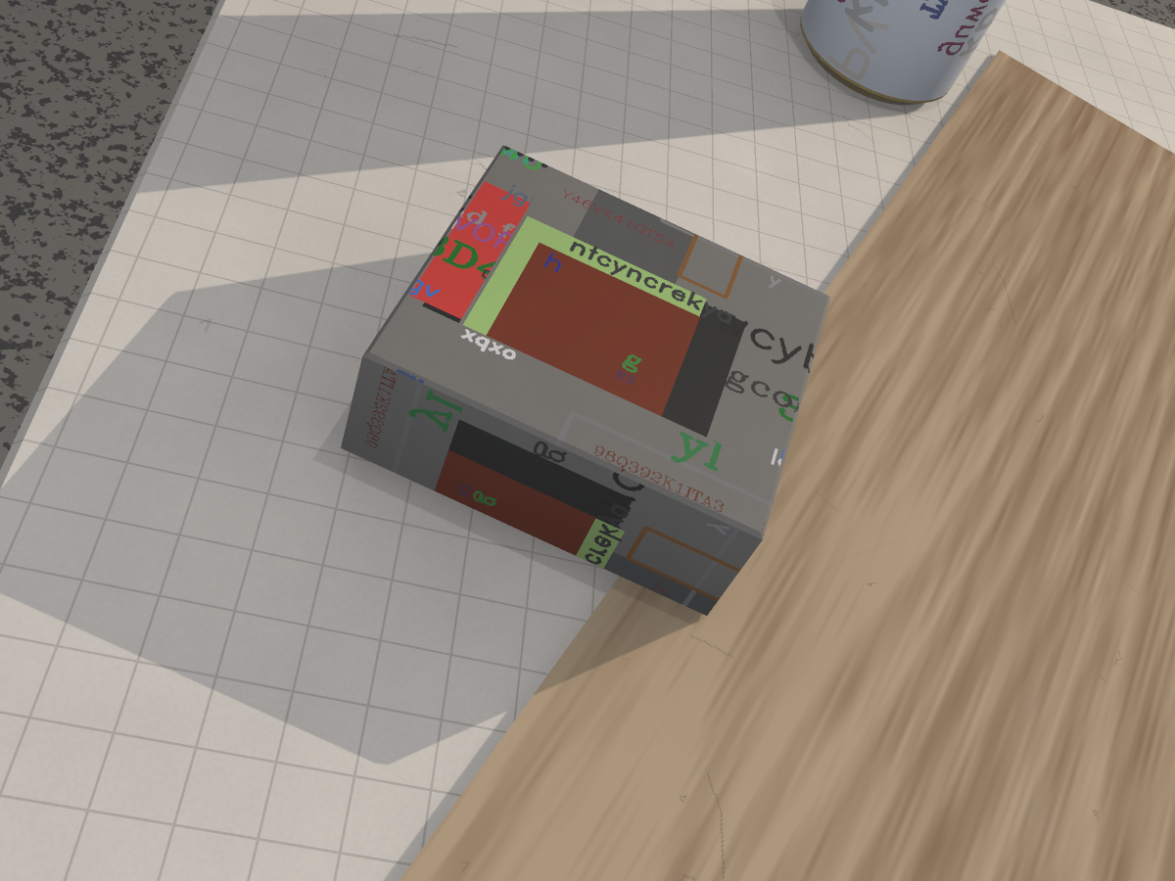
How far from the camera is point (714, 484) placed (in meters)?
0.223

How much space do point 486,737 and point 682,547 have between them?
49 mm

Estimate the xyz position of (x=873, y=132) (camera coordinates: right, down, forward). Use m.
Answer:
(0.086, -0.092, 0.370)

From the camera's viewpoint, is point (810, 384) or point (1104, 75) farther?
point (1104, 75)

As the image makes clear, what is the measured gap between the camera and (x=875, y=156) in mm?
362

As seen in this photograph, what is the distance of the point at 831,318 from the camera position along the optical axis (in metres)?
0.307

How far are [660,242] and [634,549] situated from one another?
69 millimetres

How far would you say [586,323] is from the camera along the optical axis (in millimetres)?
238

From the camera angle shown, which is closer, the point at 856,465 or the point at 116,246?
the point at 116,246

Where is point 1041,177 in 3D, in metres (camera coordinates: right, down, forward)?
(0.139, -0.081, 0.378)

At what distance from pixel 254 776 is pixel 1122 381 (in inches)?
9.62

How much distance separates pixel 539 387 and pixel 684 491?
0.033 metres

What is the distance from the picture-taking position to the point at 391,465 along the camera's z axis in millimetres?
237

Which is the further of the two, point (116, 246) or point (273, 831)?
point (116, 246)

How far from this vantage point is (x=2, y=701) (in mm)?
193

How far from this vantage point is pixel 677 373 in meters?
0.237

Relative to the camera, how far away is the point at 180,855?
187 millimetres
